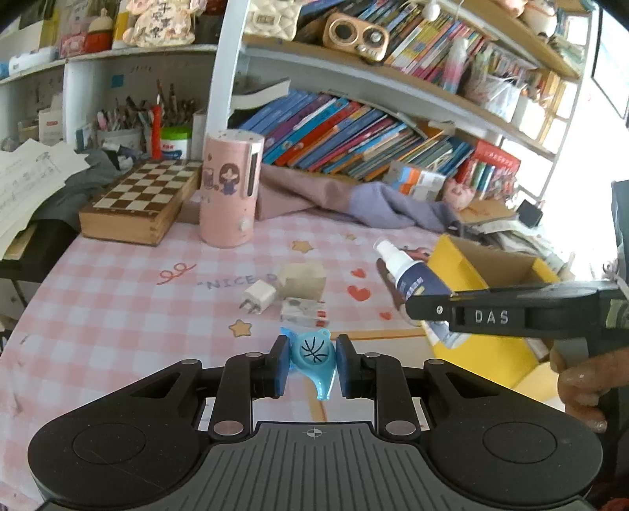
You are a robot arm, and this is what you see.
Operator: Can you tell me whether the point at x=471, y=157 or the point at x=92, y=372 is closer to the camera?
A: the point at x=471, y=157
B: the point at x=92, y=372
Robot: B: the point at x=92, y=372
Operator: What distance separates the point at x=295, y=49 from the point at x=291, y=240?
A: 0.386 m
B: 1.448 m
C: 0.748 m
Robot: A: 0.386 m
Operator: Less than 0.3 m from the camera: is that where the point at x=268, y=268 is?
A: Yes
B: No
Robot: B: No
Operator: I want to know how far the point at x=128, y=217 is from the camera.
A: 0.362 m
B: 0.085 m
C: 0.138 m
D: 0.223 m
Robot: A: 0.362 m
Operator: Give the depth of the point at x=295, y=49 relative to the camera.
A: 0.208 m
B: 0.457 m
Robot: B: 0.457 m
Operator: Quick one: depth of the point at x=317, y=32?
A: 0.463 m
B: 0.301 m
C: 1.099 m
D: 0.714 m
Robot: A: 0.463 m
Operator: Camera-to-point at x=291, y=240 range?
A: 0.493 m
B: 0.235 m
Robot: A: 0.493 m
